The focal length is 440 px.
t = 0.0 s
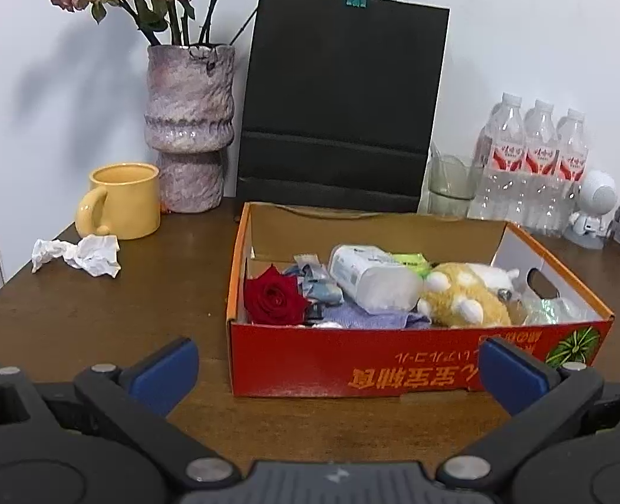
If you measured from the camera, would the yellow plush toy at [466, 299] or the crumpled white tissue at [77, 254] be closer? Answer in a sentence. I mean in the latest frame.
The yellow plush toy is in front.
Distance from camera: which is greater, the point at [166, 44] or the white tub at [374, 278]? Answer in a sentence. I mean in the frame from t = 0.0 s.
That would be the point at [166, 44].
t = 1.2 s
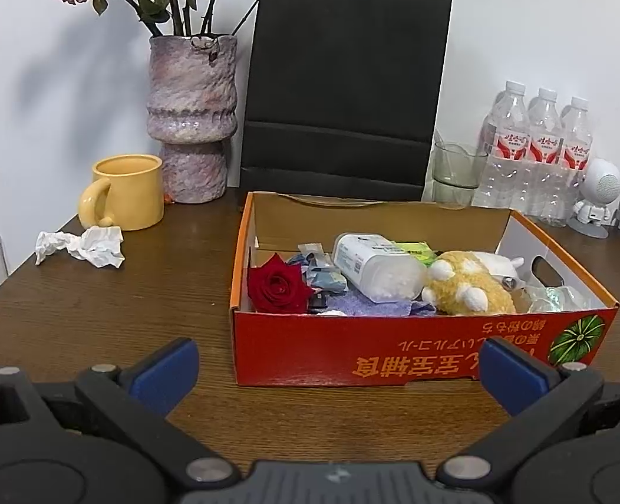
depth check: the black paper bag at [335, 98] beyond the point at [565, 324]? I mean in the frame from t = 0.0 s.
yes
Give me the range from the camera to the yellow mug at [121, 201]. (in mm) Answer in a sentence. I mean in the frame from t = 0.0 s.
The yellow mug at [121, 201] sits about 503 millimeters away.
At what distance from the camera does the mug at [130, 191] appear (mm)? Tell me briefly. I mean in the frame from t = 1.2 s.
Maybe 506 millimeters.
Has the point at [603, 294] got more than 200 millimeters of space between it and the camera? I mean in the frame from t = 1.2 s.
yes
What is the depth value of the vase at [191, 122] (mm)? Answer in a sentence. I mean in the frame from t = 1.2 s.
The camera is 554 millimeters from the vase at [191, 122].
